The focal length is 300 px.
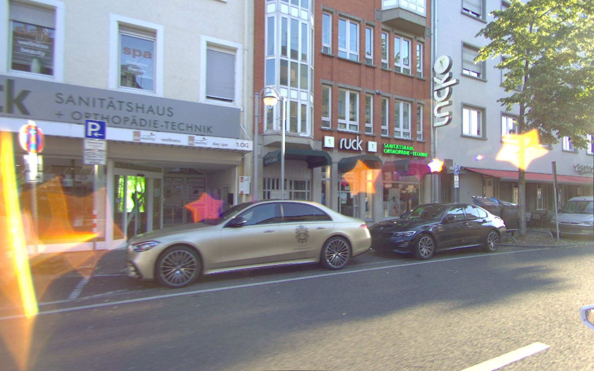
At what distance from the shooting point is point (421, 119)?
1444 cm

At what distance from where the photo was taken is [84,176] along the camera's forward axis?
12.9 metres

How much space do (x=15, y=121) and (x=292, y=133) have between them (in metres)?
7.28

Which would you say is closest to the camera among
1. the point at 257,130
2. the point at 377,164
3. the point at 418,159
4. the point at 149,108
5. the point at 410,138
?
the point at 149,108

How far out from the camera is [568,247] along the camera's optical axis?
9.38 meters

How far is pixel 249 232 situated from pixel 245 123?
5.57m

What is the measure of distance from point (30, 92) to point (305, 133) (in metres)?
7.57

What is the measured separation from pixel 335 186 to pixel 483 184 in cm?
998

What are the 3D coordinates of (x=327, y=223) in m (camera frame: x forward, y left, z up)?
(6.57, -0.62, -0.75)

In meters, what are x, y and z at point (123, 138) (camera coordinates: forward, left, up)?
(7.88, 4.54, 1.22)

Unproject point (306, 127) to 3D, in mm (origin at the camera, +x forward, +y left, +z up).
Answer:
(11040, -251, 2098)

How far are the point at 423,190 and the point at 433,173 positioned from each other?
105cm

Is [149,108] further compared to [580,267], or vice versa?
[149,108]

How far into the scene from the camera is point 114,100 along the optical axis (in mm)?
7597

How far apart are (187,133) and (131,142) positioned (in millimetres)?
1602

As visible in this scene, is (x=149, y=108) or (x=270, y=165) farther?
(x=270, y=165)

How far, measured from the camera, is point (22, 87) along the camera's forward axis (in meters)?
6.83

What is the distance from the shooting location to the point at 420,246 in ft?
25.5

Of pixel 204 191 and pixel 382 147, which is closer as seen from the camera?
pixel 382 147

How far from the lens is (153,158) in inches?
357

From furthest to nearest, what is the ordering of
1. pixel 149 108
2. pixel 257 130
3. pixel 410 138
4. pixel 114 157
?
pixel 410 138 > pixel 257 130 > pixel 114 157 > pixel 149 108

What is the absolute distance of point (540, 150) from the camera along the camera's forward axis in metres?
19.1

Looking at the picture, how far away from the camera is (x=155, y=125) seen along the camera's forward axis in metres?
8.07
